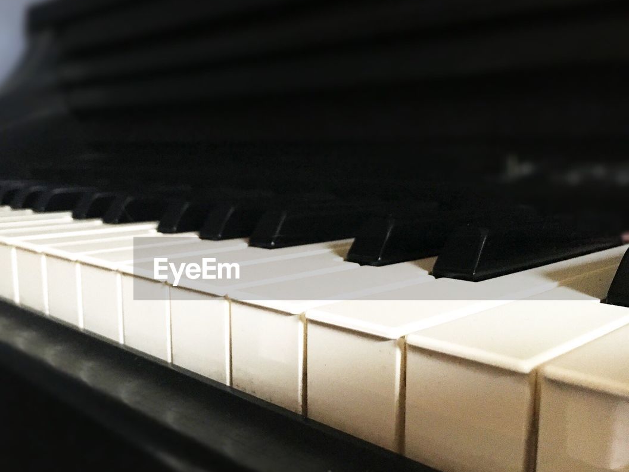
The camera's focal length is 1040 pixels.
<question>dist the ivory white key at (247, 278) to the black key at (419, 232), in meters? Leave out the unit.</question>
<answer>0.052</answer>
<question>What's the z-distance of the black key at (419, 232) from the camera, in meters? Leave out the unit.</question>
<answer>0.282</answer>
<question>I want the one farther from the camera, the white key at (286, 325) or the spot at pixel (523, 68).</question>
<answer>spot at pixel (523, 68)</answer>
<question>How far do you reckon the spot at pixel (598, 422) is from the white key at (286, 325), in meters? Leave out the unit.</question>
<answer>0.072</answer>
<question>Depth check: which is nearer the camera, the spot at pixel (598, 422) or the spot at pixel (167, 348)?</question>
<answer>spot at pixel (598, 422)</answer>
<question>Find the distance between the ivory white key at (247, 278) and the camera. (in meters) Leave out the unit.</question>
<answer>0.262</answer>
